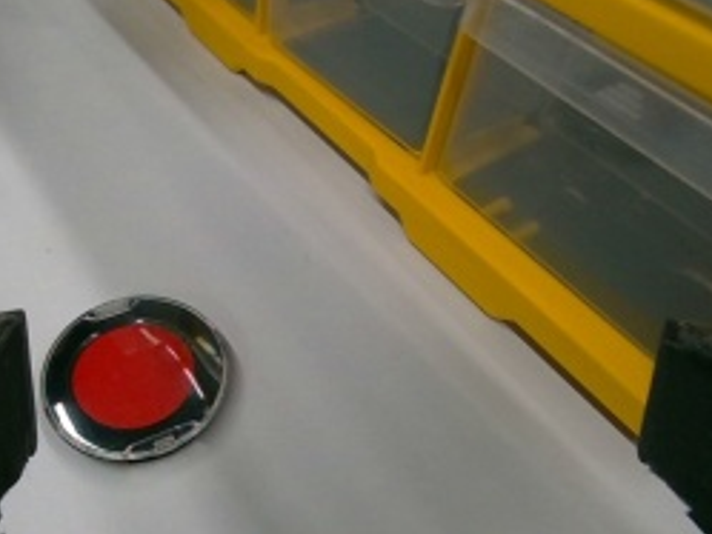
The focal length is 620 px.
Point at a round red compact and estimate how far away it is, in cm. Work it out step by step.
Position in the image: (138, 361)
Endpoints: (44, 379), (227, 379)
Apparent span = 227 - 44 = 183 px
Actual span ≈ 6.2 cm
Distance = focal length · actual span / apparent span = 620 · 6.2 / 183 = 21.0 cm
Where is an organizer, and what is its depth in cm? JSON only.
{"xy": [539, 112], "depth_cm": 19.8}
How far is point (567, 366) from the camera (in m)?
0.21
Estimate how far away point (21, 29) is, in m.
0.34
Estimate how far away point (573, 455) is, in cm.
20.3
